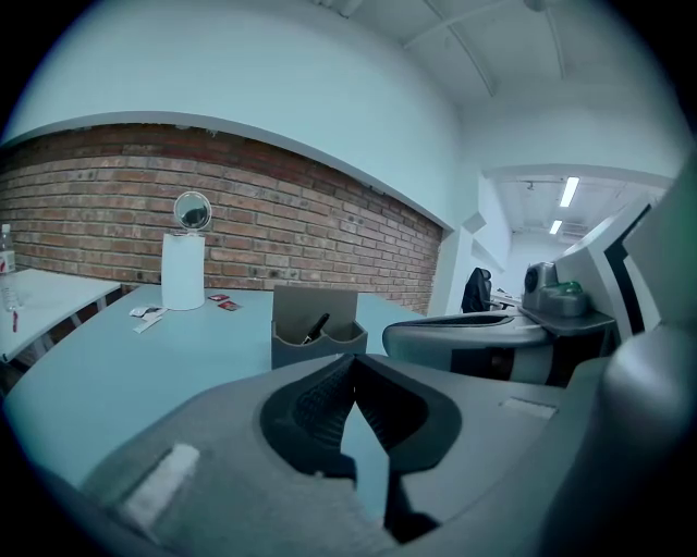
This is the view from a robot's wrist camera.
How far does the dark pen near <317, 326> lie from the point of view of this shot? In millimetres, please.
About 248 millimetres.
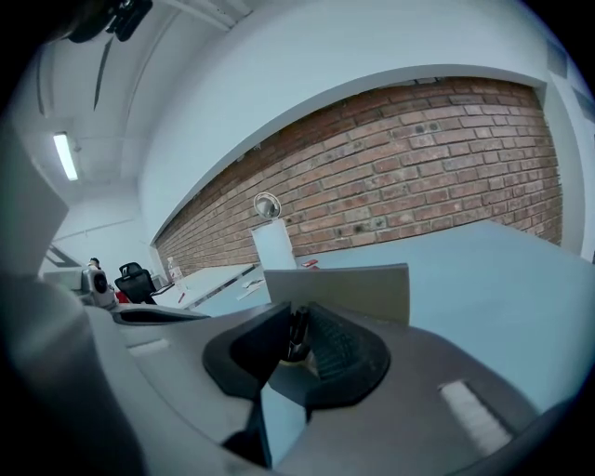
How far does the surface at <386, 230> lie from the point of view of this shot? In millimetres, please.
About 534 millimetres.
